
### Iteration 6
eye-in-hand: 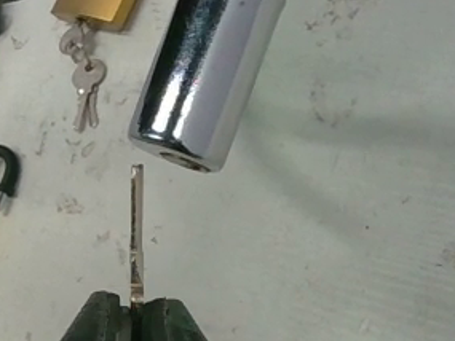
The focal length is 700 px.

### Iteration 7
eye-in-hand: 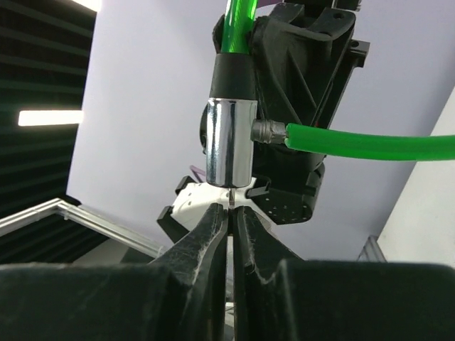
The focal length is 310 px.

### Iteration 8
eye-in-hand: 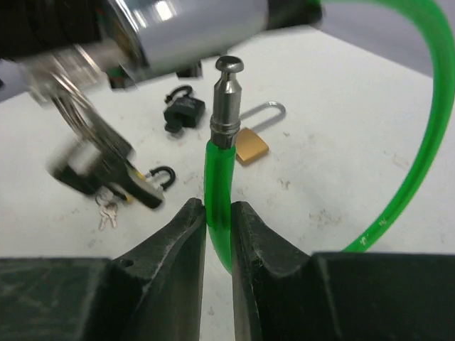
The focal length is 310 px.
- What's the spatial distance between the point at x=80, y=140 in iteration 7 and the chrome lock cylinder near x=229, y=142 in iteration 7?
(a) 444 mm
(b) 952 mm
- b
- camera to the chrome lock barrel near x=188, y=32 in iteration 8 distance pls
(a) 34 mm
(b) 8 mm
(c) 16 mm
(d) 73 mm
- d
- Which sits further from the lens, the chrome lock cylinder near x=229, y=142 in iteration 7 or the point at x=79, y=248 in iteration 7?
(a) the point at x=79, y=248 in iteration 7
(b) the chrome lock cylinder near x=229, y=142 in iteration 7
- a
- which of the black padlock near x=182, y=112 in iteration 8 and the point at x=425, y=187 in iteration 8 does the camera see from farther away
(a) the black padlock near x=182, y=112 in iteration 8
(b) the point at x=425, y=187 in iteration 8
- a
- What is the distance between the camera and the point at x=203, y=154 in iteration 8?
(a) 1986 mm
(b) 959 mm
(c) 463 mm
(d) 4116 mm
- c
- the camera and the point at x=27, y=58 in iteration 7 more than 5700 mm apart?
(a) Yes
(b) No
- b
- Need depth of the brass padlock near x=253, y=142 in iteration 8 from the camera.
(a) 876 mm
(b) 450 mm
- b
